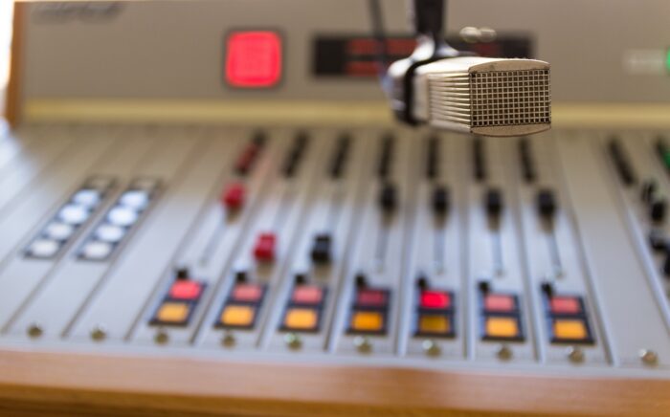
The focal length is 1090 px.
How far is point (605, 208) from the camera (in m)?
0.850
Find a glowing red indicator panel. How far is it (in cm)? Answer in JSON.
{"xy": [253, 59], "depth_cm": 101.6}
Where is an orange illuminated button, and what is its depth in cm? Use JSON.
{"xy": [435, 325], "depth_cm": 73.4}
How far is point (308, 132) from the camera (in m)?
0.998
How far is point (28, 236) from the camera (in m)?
0.844
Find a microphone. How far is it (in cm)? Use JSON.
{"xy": [483, 96], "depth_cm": 57.6}
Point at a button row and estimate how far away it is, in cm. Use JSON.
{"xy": [70, 218], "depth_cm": 86.8}
